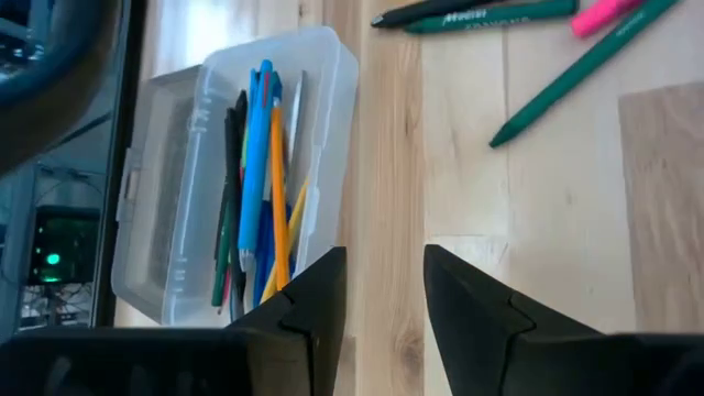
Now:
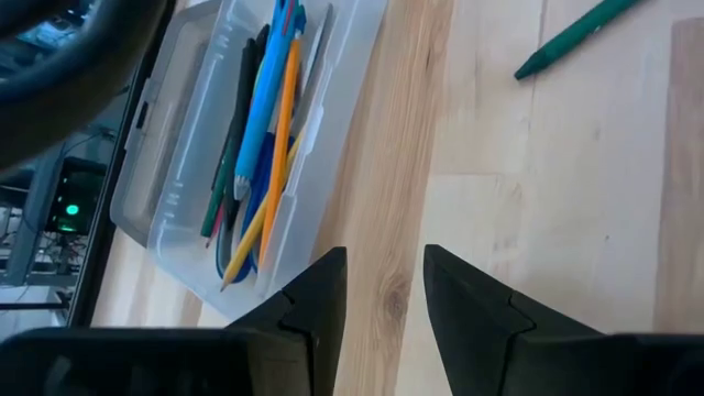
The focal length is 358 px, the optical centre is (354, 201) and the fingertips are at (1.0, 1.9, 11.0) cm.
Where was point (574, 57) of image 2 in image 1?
[538, 126]
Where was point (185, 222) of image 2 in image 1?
[194, 293]
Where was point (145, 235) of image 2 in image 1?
[156, 309]
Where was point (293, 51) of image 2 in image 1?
[275, 120]
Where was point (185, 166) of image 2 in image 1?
[186, 241]
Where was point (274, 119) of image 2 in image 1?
[267, 187]
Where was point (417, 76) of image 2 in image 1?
[399, 143]
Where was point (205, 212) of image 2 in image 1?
[212, 283]
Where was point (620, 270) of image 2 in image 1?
[605, 319]
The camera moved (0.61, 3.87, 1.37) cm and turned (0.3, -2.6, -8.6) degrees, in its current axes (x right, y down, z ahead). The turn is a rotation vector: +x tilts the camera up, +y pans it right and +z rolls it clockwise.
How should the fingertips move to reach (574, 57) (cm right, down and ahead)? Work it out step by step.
Same point in image 1: (538, 126)
Lens distortion: small
With the camera's turn undone = (538, 126) rotated by (-0.3, 2.6, 8.6) degrees = (568, 156)
Shift in y = 156 - 57 = 99 px
Pixels from centre = 156 - 201 = -45 px
Depth = (focal length * move down - pixels from centre * move ahead) / shift = (358 * 3.87 - (-45) * 1.37) / 99 = (1385.46 - (-61.65)) / 99 = 1447.11 / 99 = 14.6 cm
Right of the camera: about 9.1 cm
Down from the camera: about -6.0 cm
From the fingertips = (right, down, depth) - fingertips = (9.1, -6.0, 14.6) - (1.0, 1.9, 11.0) = (8.1, -7.9, 3.6) cm
Would the fingertips close on that exact spot? no
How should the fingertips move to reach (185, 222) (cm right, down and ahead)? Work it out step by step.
Same point in image 1: (194, 293)
Lens distortion: small
With the camera's turn undone = (194, 293) rotated by (-0.3, 2.6, 8.6) degrees = (201, 270)
Shift in y = 270 - 222 = 48 px
Pixels from centre = 270 - 201 = 69 px
Depth = (focal length * move down - pixels from centre * move ahead) / shift = (358 * 3.87 - 69 * 1.37) / 48 = (1385.46 - 94.53) / 48 = 1290.93 / 48 = 26.9 cm
Right of the camera = (x - centre x) * depth / focal length = (185 - 354) * 26.9 / 358 = -12.7 cm
Down from the camera = (y - centre y) * depth / focal length = (222 - 201) * 26.9 / 358 = 1.6 cm
From the fingertips = (right, down, depth) - fingertips = (-12.7, 1.6, 26.9) - (1.0, 1.9, 11.0) = (-13.7, -0.3, 15.9) cm
Would the fingertips close on that exact spot? no
